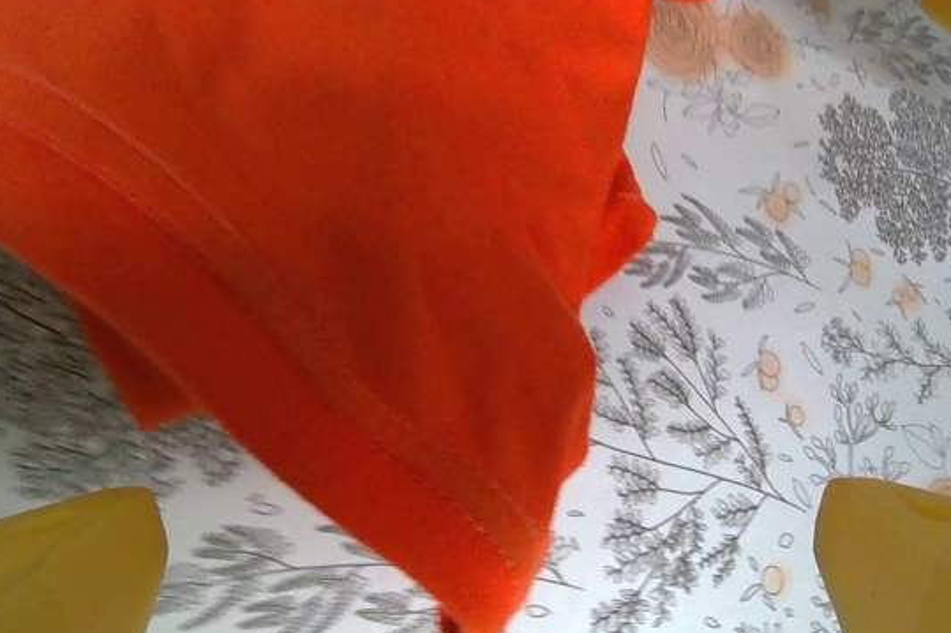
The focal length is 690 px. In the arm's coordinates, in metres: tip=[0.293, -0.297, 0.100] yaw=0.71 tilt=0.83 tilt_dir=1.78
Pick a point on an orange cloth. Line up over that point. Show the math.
Orange cloth: at (286, 96)
Spot straight below the gripper: (326, 485)
Gap right in the image ≈ -0.019 m
Gap up in the image ≈ 0.090 m
Image right, in the arm's axes = (cos(yaw), sin(yaw)) = (cos(0.71), sin(0.71)) = (0.758, 0.652)
Image up, in the arm's axes = (-sin(yaw), cos(yaw)) = (-0.652, 0.758)
Move = gap right × image right + gap up × image up = -0.019 × (0.758, 0.652) + 0.090 × (-0.652, 0.758) = (-0.073, 0.056) m
Goal = tip + move = (0.293, -0.297) + (-0.073, 0.056) = (0.220, -0.241) m
Distance to move = √((-0.073)² + 0.056²) = 0.092 m
Lined up already (within 0.02 m)? 0.092 ≥ 0.02, so no
